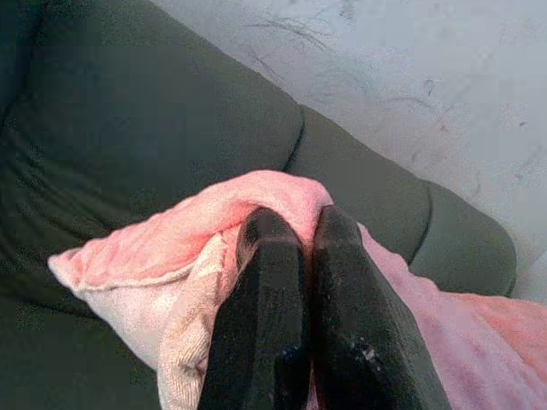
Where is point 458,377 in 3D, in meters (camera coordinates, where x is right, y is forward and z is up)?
(0.050, 0.098, -0.047)

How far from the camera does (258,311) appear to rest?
0.061m

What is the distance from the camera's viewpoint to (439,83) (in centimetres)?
110.8

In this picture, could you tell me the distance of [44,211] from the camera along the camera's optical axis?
0.631 meters

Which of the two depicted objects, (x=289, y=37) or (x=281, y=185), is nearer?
(x=281, y=185)

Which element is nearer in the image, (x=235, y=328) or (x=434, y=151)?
(x=235, y=328)

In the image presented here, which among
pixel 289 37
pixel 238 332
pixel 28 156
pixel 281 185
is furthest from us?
pixel 289 37

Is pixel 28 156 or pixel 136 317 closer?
pixel 136 317

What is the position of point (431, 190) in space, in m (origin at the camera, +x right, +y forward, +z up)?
(0.493, 1.121, 0.046)

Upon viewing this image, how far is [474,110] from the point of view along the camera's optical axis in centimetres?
118.4

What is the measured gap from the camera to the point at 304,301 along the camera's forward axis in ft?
0.210

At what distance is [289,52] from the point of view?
96.6 cm

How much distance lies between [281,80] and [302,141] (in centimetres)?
23.5

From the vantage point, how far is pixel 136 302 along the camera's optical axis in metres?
0.145

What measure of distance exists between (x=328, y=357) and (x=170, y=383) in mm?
44

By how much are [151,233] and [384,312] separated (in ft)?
0.369

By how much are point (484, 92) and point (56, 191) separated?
4.064 feet

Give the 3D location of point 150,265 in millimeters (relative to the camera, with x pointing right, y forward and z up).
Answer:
(-48, 140, -24)

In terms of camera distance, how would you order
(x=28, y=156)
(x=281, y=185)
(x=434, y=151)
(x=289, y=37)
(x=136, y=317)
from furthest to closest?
(x=434, y=151) > (x=289, y=37) > (x=28, y=156) > (x=136, y=317) > (x=281, y=185)

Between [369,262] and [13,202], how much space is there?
2.371 feet

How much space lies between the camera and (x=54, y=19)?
0.624 meters

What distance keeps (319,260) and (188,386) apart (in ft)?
0.139

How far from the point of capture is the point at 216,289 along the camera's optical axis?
0.098 metres
